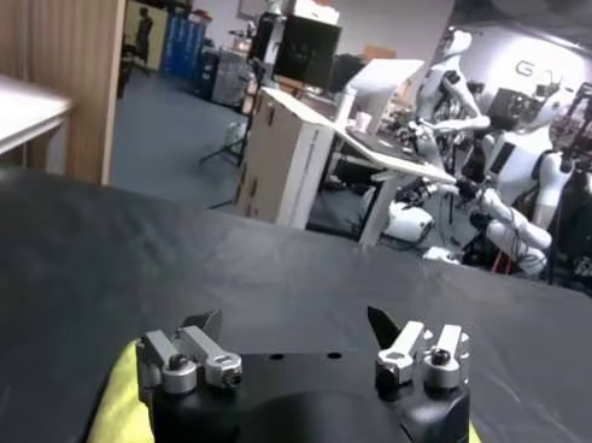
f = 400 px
the spot at pixel [506, 41] depth estimate: 6.36 m
the spot at pixel [182, 49] depth estimate: 6.61 m
the spot at pixel [165, 65] depth estimate: 6.72 m
the spot at pixel [382, 160] depth estimate: 1.45 m
the spot at pixel [509, 348] depth estimate: 0.54 m
the spot at pixel [590, 34] depth estimate: 5.96 m
measured distance the spot at pixel [382, 160] to the spot at pixel [509, 348]: 0.99 m
